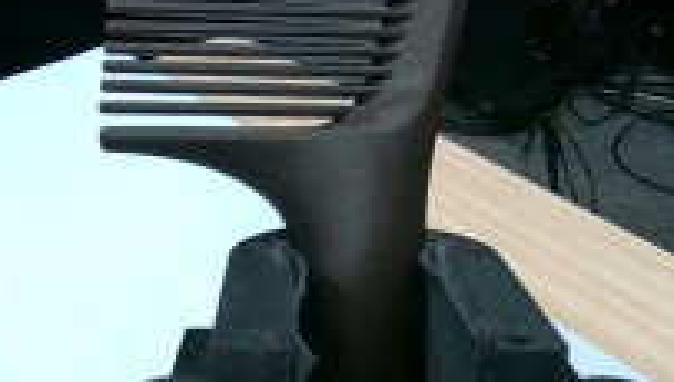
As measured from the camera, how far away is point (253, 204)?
1.094 feet

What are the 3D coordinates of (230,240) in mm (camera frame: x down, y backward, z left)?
(22, -311, 46)

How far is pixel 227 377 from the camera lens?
0.074 metres

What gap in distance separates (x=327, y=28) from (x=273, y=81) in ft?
0.033

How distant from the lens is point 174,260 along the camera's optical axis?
0.982 ft

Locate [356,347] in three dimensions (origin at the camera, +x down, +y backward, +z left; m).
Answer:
(0.021, -0.097, -0.003)

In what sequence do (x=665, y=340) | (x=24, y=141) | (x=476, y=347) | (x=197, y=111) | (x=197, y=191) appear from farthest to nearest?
(x=24, y=141) → (x=197, y=191) → (x=665, y=340) → (x=197, y=111) → (x=476, y=347)

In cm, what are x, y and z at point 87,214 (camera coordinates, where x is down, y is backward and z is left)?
(1.1, -32.3, 11.4)

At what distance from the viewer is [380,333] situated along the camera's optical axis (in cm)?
9.8

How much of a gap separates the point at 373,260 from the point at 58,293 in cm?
22.0

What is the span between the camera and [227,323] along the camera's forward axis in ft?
0.257

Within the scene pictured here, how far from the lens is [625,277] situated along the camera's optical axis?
326 millimetres

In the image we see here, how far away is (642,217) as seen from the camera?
1.408 metres

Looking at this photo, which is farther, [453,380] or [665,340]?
[665,340]

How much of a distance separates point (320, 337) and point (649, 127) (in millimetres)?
1711

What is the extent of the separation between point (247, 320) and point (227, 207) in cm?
25.4

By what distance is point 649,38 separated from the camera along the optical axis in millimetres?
1855

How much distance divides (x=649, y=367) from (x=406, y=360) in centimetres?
21.6

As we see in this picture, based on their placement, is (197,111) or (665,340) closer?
(197,111)

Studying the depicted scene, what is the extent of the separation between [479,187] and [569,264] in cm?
6.7

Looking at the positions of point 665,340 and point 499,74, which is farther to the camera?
point 499,74

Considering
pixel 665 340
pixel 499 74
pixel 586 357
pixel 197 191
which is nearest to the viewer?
pixel 586 357

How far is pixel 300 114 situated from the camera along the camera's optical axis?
0.098m
